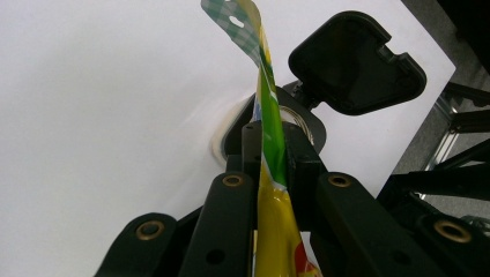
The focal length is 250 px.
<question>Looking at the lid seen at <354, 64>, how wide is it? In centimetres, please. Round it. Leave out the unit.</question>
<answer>7</answer>
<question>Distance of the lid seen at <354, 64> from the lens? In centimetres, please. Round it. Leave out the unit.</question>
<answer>16</answer>
